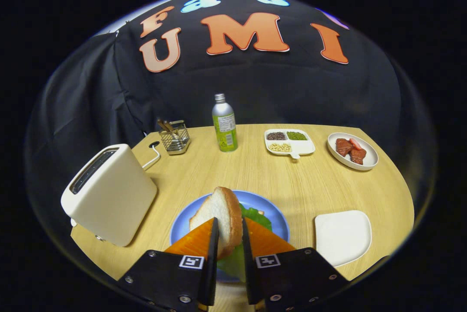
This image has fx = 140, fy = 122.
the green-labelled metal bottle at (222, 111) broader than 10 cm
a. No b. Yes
a
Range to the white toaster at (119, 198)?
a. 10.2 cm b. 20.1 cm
b
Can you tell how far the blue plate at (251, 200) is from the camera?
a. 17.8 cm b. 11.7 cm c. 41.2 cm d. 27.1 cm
d
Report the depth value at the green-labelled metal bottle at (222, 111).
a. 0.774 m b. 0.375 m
b
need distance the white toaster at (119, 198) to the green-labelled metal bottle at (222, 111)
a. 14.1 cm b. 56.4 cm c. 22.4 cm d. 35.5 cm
d
